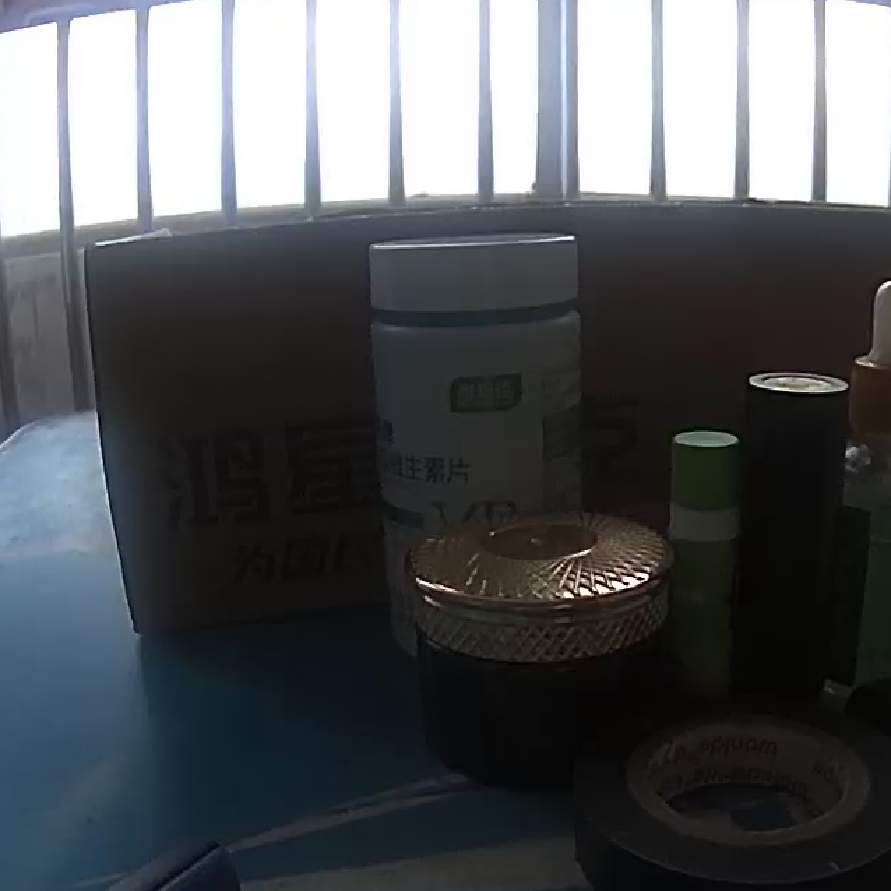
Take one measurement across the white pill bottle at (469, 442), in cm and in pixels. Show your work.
Real size ≈ 5.1 cm
Edges: (377, 447), (579, 438)
Size in pixels = sqrt((579 - 377)^2 + (447 - 438)^2) = 202 px
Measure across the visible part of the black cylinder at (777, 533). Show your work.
Real size ≈ 2.1 cm
Edges: (740, 532), (835, 536)
Size in pixels = sqrt((835 - 740)^2 + (536 - 532)^2) = 95 px
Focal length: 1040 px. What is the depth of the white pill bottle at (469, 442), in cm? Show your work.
Depth = focal length * real size / size in pixels = 1040 * 5.1 / 202 = 26.3 cm
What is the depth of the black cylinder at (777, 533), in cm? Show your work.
Depth = focal length * real size / size in pixels = 1040 * 2.1 / 95 = 23.0 cm
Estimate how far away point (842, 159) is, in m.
1.79
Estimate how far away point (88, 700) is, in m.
0.26
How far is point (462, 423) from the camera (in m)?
0.24
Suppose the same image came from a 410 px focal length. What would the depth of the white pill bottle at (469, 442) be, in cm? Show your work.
Depth = focal length * real size / size in pixels = 410 * 5.1 / 202 = 10.4 cm
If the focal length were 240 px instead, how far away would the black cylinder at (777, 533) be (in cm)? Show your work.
Depth = focal length * real size / size in pixels = 240 * 2.1 / 95 = 5.3 cm
